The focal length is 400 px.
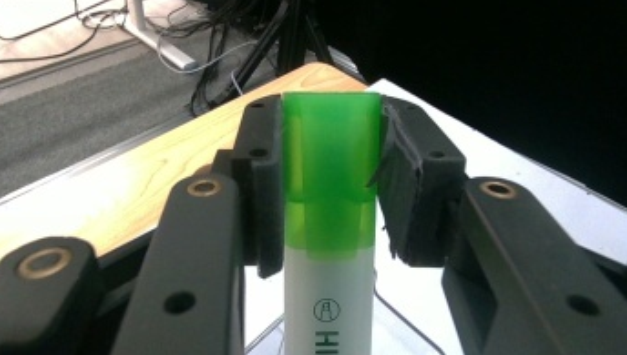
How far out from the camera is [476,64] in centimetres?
104.8

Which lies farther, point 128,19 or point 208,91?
point 128,19

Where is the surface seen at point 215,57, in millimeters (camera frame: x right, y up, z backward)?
(-392, 483, -1566)

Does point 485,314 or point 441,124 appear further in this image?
point 441,124

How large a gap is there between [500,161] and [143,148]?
1.173 feet

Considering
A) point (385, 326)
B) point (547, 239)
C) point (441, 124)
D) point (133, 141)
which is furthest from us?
point (133, 141)

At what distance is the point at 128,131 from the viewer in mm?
1249

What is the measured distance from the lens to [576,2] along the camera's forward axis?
840mm

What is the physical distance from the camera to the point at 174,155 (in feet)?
1.216

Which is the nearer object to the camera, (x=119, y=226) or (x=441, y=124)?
(x=119, y=226)

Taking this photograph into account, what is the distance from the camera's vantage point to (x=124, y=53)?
1540mm

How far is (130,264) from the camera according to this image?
74 mm

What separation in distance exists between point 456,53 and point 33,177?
1210 millimetres

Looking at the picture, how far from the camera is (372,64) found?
127.4cm

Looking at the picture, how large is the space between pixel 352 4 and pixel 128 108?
0.822m

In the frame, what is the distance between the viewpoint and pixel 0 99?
4.125ft

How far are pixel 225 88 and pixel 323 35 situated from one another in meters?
0.416

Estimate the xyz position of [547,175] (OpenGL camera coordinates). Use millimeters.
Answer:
(239, 2, -408)

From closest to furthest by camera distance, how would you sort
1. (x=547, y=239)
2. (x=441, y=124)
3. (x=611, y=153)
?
1. (x=547, y=239)
2. (x=441, y=124)
3. (x=611, y=153)

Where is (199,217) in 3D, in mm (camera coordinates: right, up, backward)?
(-20, -7, -68)

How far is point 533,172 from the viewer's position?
408mm

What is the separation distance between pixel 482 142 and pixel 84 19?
1830 millimetres

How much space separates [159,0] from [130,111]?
85.4 cm
